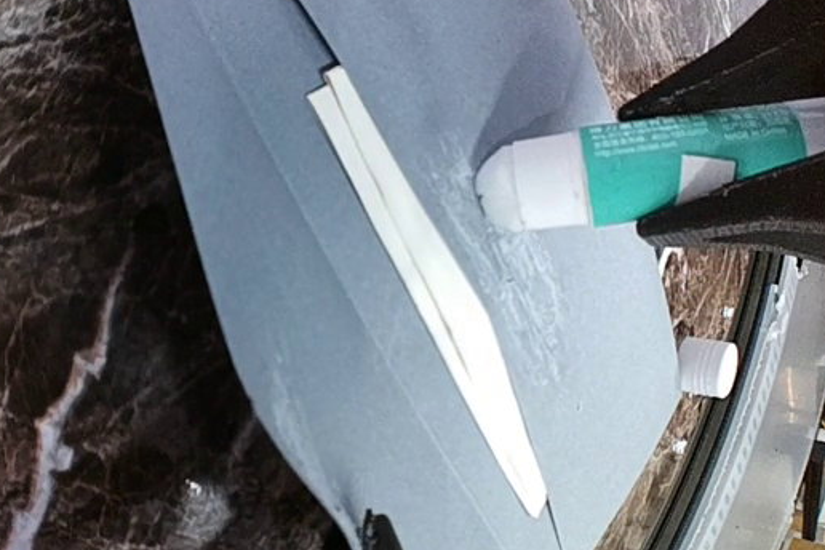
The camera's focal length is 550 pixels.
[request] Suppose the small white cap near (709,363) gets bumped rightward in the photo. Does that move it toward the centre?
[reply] no
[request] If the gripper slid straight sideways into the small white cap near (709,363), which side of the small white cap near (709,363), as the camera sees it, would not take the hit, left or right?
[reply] right
